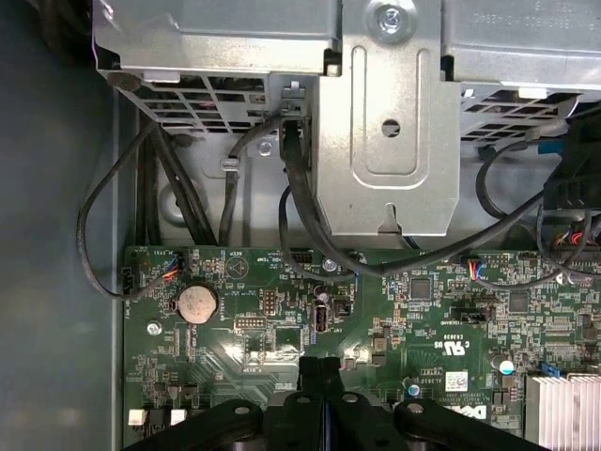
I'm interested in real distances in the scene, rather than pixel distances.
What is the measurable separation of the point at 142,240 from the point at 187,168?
4.8 centimetres

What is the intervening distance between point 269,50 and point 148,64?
0.130ft

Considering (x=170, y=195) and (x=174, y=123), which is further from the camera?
(x=170, y=195)

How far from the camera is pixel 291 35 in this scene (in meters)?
0.122

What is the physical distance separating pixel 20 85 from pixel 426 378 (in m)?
0.227

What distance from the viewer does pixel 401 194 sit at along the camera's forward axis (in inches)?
4.87

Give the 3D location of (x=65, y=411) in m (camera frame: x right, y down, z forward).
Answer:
(-0.095, 0.074, 0.150)

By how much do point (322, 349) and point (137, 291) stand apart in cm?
10.2

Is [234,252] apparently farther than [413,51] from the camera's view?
Yes

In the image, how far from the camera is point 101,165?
177 millimetres

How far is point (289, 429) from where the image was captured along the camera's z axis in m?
0.092

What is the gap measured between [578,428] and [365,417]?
0.607 feet

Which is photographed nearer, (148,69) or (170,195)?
(148,69)

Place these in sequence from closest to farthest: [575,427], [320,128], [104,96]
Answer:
1. [320,128]
2. [104,96]
3. [575,427]

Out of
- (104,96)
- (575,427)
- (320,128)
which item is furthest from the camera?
(575,427)

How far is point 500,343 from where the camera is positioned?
8.33 inches

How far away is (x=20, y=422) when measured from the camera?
12.2 cm

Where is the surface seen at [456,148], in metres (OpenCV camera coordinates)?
(0.053, -0.027, 0.125)

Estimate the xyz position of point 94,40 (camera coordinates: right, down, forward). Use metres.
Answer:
(-0.066, -0.061, 0.119)

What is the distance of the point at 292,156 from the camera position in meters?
0.136

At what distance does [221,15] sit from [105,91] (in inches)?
3.57

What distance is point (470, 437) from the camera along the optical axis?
3.59 inches

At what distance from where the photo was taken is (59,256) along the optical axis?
0.472 feet
